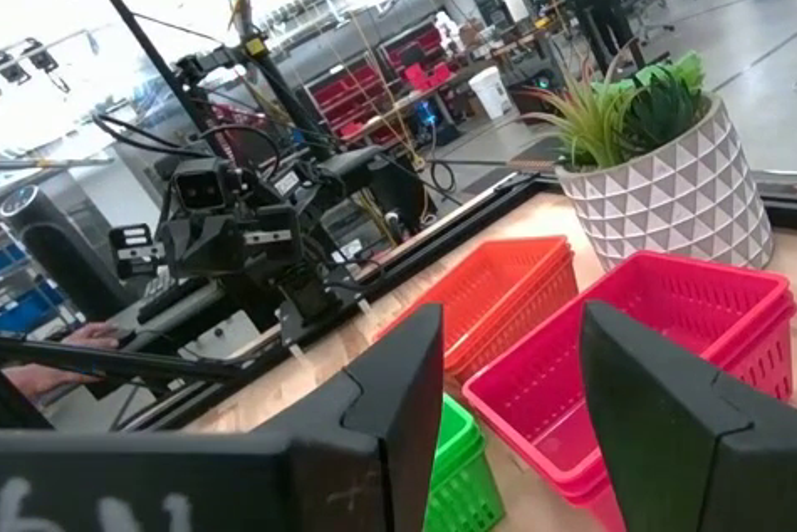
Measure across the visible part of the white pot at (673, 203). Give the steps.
True size ≈ 12.3 cm
Edge pixels: (594, 248), (751, 175)
Apparent size = √((751 - 594)² + (248 - 175)²) = 173 px
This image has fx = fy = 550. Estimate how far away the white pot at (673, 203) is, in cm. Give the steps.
Distance = focal length × true size / apparent size = 550 × 12.3 / 173 = 39.1 cm
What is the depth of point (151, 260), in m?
0.564
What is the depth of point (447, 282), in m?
0.526
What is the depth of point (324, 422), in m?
0.060
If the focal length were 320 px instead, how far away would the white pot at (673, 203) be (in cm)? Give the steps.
Distance = focal length × true size / apparent size = 320 × 12.3 / 173 = 22.8 cm
